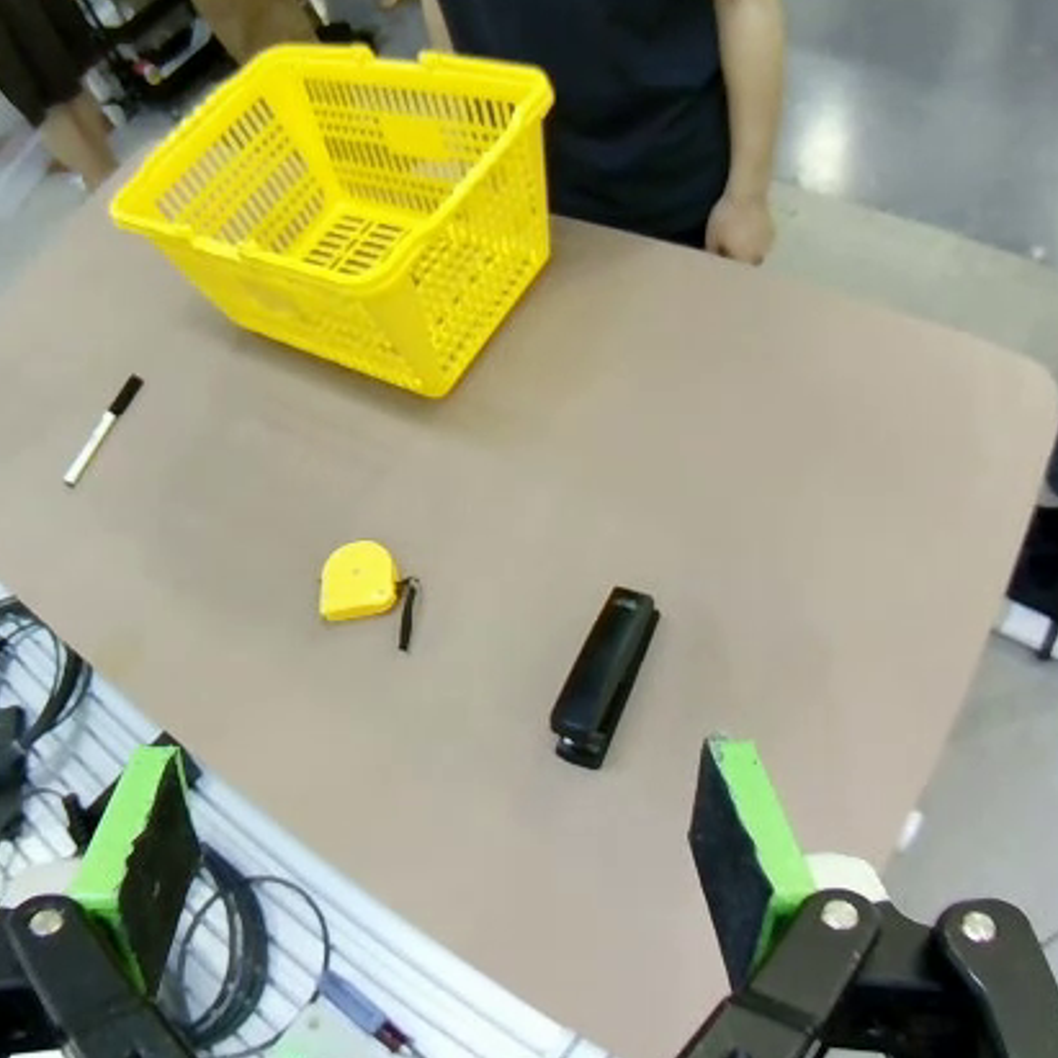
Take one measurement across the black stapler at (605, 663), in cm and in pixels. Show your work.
True size ≈ 11.9 cm
Edges: (568, 761), (633, 593)
Size in pixels = sqrt((633 - 568)^2 + (761 - 593)^2) = 180 px
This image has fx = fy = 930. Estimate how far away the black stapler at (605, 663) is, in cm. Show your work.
Distance from the camera = focal length * true size / size in pixels = 930 * 11.9 / 180 = 61.5 cm
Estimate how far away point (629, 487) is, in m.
0.70
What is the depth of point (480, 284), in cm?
75.2
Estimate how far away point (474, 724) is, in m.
0.64
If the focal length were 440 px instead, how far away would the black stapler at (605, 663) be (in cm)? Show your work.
Distance from the camera = focal length * true size / size in pixels = 440 * 11.9 / 180 = 29.1 cm
